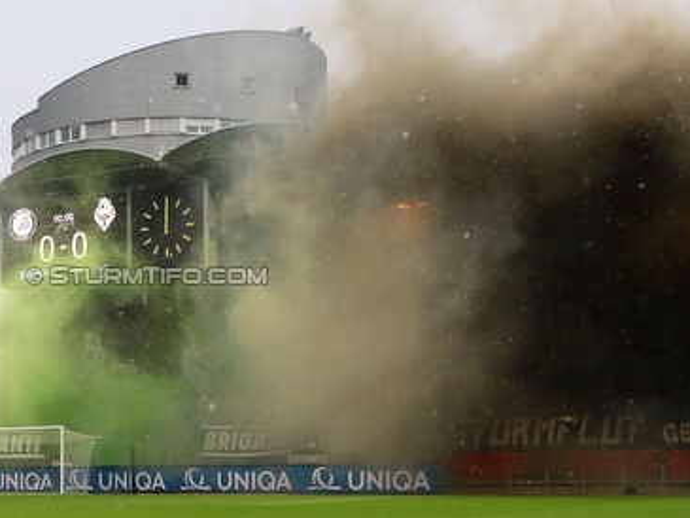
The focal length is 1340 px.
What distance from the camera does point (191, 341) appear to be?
179 feet

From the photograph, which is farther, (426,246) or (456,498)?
(426,246)

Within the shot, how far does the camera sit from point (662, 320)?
158ft

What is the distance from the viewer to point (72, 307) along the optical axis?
5498 centimetres

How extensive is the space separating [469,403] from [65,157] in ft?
57.4

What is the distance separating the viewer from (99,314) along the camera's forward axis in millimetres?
55048

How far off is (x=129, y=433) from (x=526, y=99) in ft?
71.5

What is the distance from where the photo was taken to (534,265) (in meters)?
48.9

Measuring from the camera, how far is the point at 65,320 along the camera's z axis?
5564 centimetres

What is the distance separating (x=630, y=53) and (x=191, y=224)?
1474 centimetres

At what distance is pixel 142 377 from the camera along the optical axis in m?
55.6

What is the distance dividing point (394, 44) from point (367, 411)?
1373 centimetres

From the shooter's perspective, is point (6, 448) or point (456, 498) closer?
point (456, 498)

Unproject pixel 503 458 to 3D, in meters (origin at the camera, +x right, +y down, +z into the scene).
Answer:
(5.35, 6.84, 47.16)

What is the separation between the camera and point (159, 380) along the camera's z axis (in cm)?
5547

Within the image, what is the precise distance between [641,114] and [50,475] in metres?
23.6

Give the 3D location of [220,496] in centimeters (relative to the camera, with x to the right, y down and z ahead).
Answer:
(-393, 751, 4222)

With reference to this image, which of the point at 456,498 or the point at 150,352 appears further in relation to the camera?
the point at 150,352

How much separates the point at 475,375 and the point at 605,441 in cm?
502

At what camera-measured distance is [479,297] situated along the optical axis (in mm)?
49383

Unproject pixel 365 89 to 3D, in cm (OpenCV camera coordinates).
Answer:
(68, -595, 4787)
